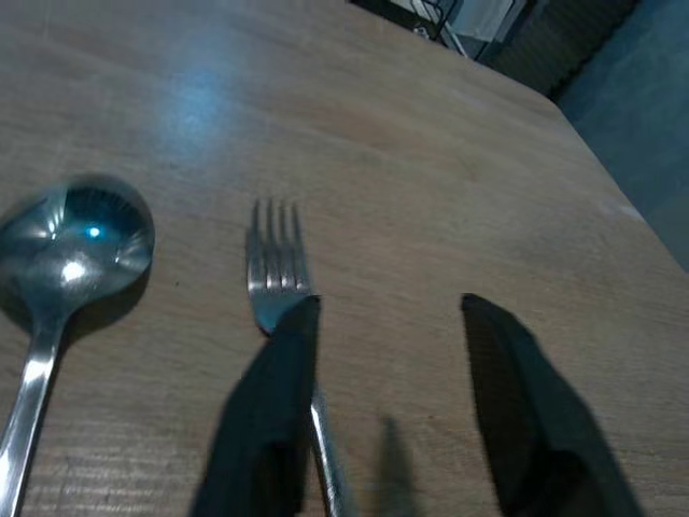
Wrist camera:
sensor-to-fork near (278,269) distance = 148mm.
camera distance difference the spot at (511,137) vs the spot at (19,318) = 228mm.
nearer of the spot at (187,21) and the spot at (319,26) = The spot at (187,21).
